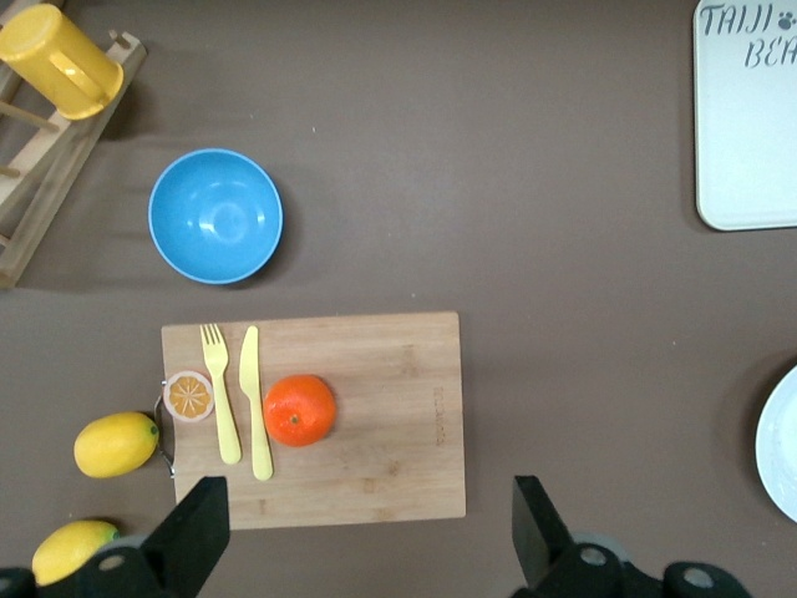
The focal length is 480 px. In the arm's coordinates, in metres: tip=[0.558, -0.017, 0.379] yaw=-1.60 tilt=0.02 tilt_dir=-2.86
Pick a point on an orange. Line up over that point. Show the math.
Orange: pixel (300, 410)
Where the gripper would land: (391, 323)
Offset right in the picture ≈ -0.092 m
Offset up in the picture ≈ -0.076 m
Picture right, in the arm's axes = (cos(yaw), sin(yaw)) = (cos(-1.60), sin(-1.60)) = (-0.029, -1.000)
Picture up, in the arm's axes = (-sin(yaw), cos(yaw)) = (1.000, -0.029)
Move = offset right × picture right + offset up × picture up = -0.092 × (-0.029, -1.000) + (-0.076) × (1.000, -0.029) = (-0.073, 0.094) m
Goal = tip + move = (0.558, -0.017) + (-0.073, 0.094) = (0.485, 0.077) m
Length of the move = √((-0.073)² + 0.094²) = 0.119 m
Lined up to begin with (within 0.02 m)? 0.119 ≥ 0.02, so no
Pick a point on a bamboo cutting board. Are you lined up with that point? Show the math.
Bamboo cutting board: pixel (389, 464)
Where the gripper would land: (391, 323)
Offset right in the picture ≈ -0.006 m
Offset up in the picture ≈ -0.160 m
Picture right, in the arm's axes = (cos(yaw), sin(yaw)) = (cos(-1.60), sin(-1.60)) = (-0.029, -1.000)
Picture up, in the arm's axes = (-sin(yaw), cos(yaw)) = (1.000, -0.029)
Move = offset right × picture right + offset up × picture up = -0.006 × (-0.029, -1.000) + (-0.160) × (1.000, -0.029) = (-0.160, 0.011) m
Goal = tip + move = (0.558, -0.017) + (-0.160, 0.011) = (0.398, -0.006) m
Length of the move = √((-0.160)² + 0.011²) = 0.160 m
Lined up (within 0.02 m)? 0.160 ≥ 0.02, so no
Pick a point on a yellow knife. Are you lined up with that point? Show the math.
Yellow knife: pixel (250, 364)
Where the gripper would land: (391, 323)
Offset right in the picture ≈ -0.157 m
Offset up in the picture ≈ -0.041 m
Picture right, in the arm's axes = (cos(yaw), sin(yaw)) = (cos(-1.60), sin(-1.60)) = (-0.029, -1.000)
Picture up, in the arm's axes = (-sin(yaw), cos(yaw)) = (1.000, -0.029)
Move = offset right × picture right + offset up × picture up = -0.157 × (-0.029, -1.000) + (-0.041) × (1.000, -0.029) = (-0.036, 0.158) m
Goal = tip + move = (0.558, -0.017) + (-0.036, 0.158) = (0.522, 0.141) m
Length of the move = √((-0.036)² + 0.158²) = 0.162 m
Lined up (within 0.02 m)? 0.162 ≥ 0.02, so no
